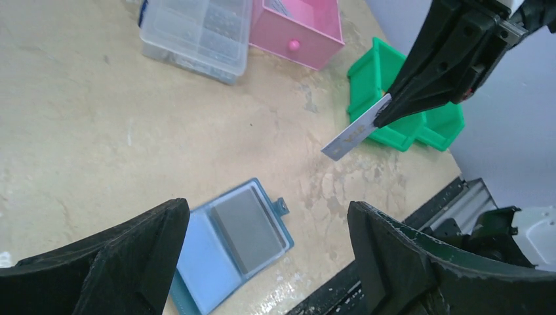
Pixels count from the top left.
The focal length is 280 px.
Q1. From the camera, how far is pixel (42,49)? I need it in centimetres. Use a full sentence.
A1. Pixel (42,49) is at a depth of 30.9 cm.

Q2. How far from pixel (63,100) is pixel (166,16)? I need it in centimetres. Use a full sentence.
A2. Going straight from pixel (166,16) to pixel (63,100) covers 15.7 cm.

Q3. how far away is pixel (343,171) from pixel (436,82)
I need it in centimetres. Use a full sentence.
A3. Measured point to point, pixel (436,82) and pixel (343,171) are 22.8 cm apart.

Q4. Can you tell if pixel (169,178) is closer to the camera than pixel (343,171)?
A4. Yes.

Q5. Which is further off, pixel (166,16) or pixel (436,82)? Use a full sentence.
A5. As for pixel (166,16) and pixel (436,82), the farther away is pixel (166,16).

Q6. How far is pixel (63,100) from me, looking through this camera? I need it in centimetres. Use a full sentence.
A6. Looking through the camera, pixel (63,100) is about 30.2 cm away.

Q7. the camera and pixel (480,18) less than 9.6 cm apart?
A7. No.

